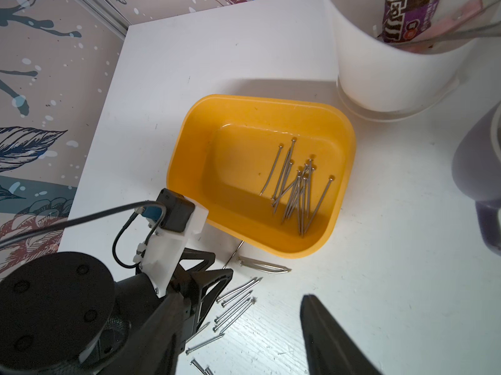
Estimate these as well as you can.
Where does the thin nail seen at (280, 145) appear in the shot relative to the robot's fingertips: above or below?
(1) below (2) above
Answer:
(2) above
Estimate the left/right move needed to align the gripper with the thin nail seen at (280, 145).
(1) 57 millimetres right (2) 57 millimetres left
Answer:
(1) 57 millimetres right
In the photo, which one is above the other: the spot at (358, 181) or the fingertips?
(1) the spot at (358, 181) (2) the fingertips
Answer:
(1) the spot at (358, 181)
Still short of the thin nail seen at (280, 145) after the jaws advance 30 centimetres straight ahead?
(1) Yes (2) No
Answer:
(2) No
